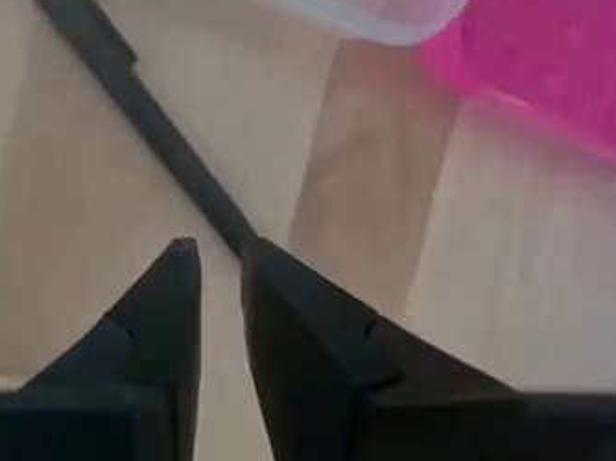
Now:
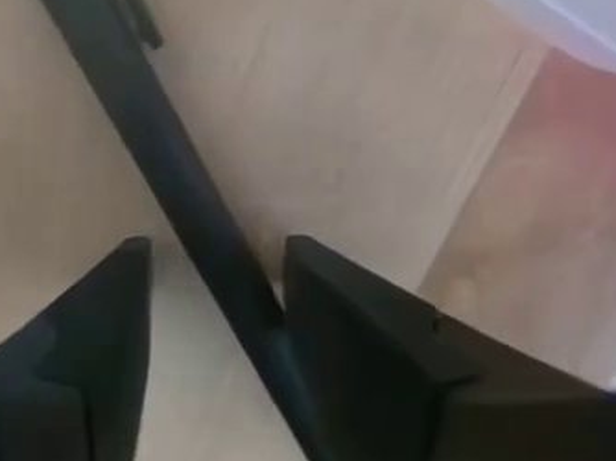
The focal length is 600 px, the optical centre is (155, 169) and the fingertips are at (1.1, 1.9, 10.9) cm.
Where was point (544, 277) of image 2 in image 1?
[369, 164]
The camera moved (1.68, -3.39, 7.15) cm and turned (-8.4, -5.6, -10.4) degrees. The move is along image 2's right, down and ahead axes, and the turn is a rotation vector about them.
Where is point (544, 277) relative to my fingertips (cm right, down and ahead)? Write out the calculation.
Match in image 1: (369, 164)
Lens distortion: small
Without the rotation = (369, 164) rotated by (8.4, 5.6, 10.4) degrees = (445, 120)
Shift in y = 120 − 277 = -157 px
Pixels from centre = 120 − 169 = -49 px
Depth = (focal length × move down − pixels from centre × move ahead) / shift = (600 × (-3.39) − (-49) × 7.15) / (-157) = (-2034 − (-350.35)) / (-157) = -1683.65 / (-157) = 10.7 cm
Right of the camera = (x − centre x) × depth / focal length = (544 − 155) × 10.7 / 600 = 6.9 cm
Down from the camera = (y − centre y) × depth / focal length = (277 − 169) × 10.7 / 600 = 1.9 cm
Offset = (right, down, depth) − fingertips = (6.9, 1.9, 10.7) − (1.1, 1.9, 10.9) = (5.8, 0.0, -0.2) cm
Between the fingers? no
